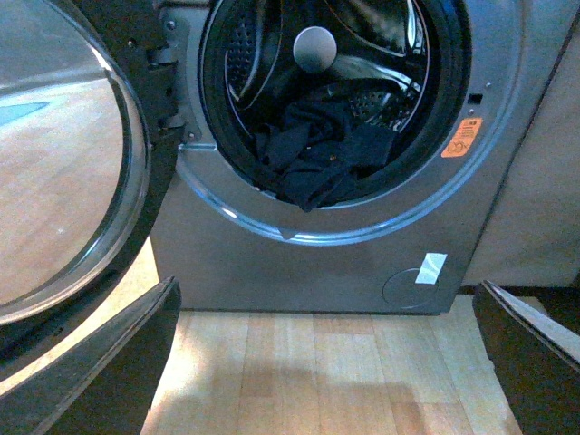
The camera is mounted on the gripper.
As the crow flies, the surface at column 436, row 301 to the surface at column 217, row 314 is 45.9 centimetres.
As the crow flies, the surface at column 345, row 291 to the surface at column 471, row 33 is 50.0 centimetres.
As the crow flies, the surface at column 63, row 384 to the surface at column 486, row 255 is 76.4 centimetres.
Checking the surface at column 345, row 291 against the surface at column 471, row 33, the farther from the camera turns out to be the surface at column 345, row 291.
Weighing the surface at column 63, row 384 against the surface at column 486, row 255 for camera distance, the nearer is the surface at column 63, row 384.
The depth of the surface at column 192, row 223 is 64.3 centimetres.
